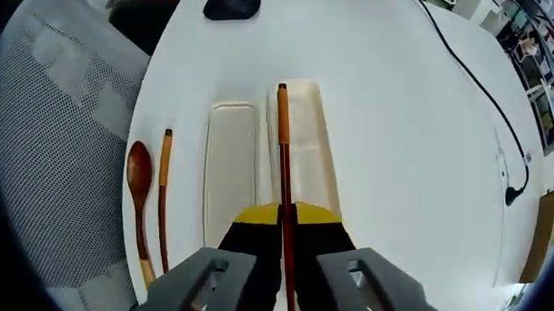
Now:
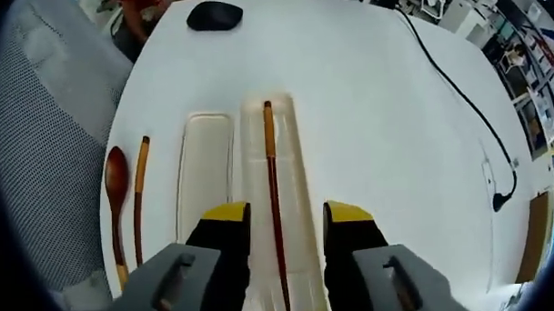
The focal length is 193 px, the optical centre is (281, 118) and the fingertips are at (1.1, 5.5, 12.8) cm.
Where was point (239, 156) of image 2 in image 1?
[266, 146]
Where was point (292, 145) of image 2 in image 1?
[318, 135]
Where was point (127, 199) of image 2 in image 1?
[151, 193]
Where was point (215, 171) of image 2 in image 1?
[241, 161]
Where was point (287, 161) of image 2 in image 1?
[314, 151]
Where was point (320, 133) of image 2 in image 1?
[345, 121]
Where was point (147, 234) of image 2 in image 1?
[171, 227]
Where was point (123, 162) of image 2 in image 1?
[145, 156]
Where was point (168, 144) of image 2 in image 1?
[192, 135]
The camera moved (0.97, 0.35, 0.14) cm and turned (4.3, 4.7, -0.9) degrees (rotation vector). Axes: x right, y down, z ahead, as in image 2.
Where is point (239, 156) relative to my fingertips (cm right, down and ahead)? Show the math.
Match in image 1: (266, 146)
Lens distortion: small
Corrected for the turn = (266, 146) rotated by (-4.3, -4.7, 0.9) degrees = (249, 161)
Shift in x = 249 - 239 = 10 px
Pixels from centre = 249 - 281 = -32 px
Depth = (focal length · move right - pixels from centre · move ahead) / shift = (193 · 0.97 - (-32) · 0.14) / 10 = (187.21 - (-4.48)) / 10 = 191.69 / 10 = 19.2 cm
Right of the camera ≈ -4.3 cm
Down from the camera ≈ 3.9 cm
Offset = (right, down, depth) - fingertips = (-4.3, 3.9, 19.2) - (1.1, 5.5, 12.8) = (-5.4, -1.6, 6.4) cm
Would the fingertips close on that exact spot? no
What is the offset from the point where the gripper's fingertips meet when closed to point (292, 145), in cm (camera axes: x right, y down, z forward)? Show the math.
Match in image 1: (318, 135)
Lens distortion: small
Corrected for the turn = (318, 135) rotated by (-4.3, -4.7, 0.9) degrees = (302, 150)
Shift in x = 302 - 292 = 10 px
Pixels from centre = 302 - 281 = 21 px
Depth = (focal length · move right - pixels from centre · move ahead) / shift = (193 · 0.97 - 21 · 0.14) / 10 = (187.21 - 2.94) / 10 = 184.27 / 10 = 18.4 cm
Right of the camera = (x - centre x) · depth / focal length = (292 - 281) · 18.4 / 193 = 1.0 cm
Down from the camera = (y - centre y) · depth / focal length = (145 - 118) · 18.4 / 193 = 2.6 cm
Offset = (right, down, depth) - fingertips = (1.0, 2.6, 18.4) - (1.1, 5.5, 12.8) = (-0.1, -2.9, 5.6) cm
Would the fingertips close on that exact spot? no
